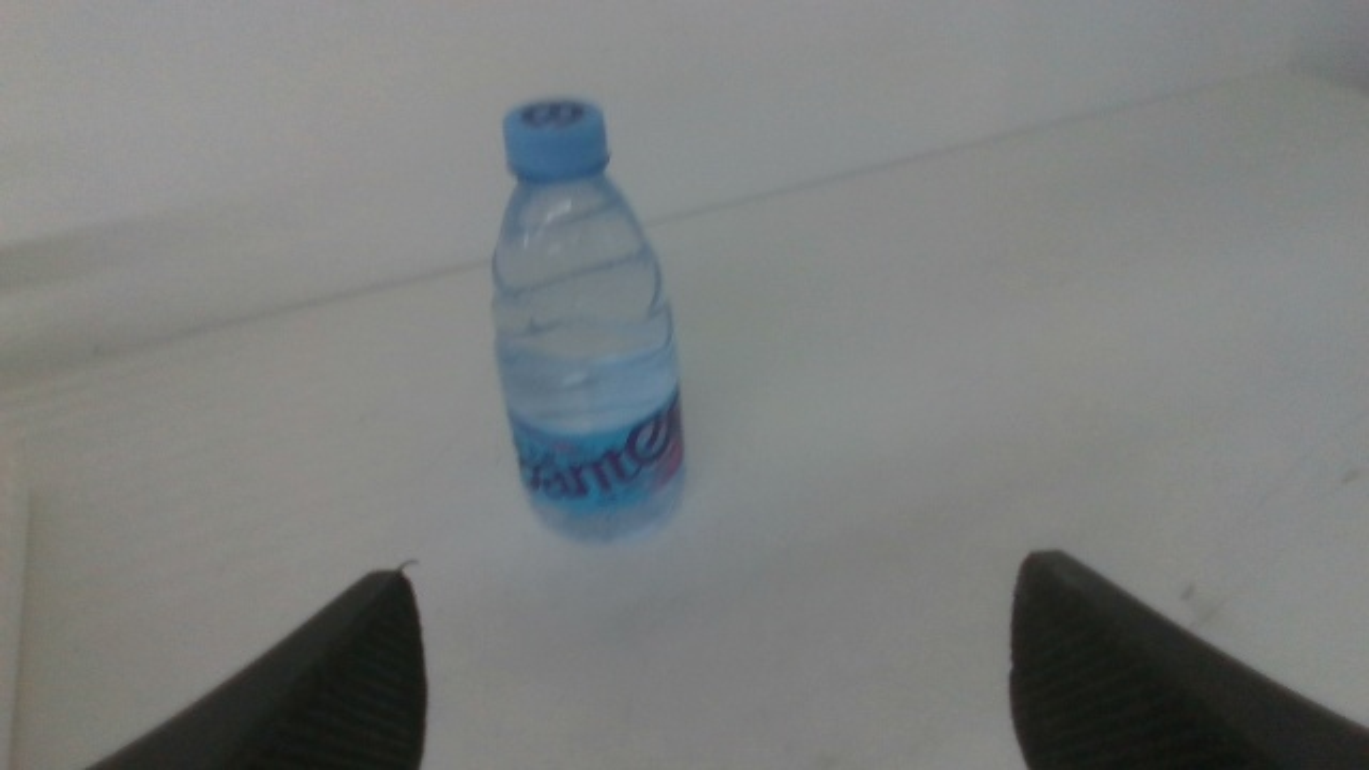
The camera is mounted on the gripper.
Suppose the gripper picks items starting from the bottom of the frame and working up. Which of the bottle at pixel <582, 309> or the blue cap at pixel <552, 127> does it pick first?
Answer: the bottle
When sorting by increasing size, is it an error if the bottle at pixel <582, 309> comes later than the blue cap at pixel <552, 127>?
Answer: no
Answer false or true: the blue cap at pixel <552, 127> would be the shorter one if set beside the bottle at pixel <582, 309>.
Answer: true
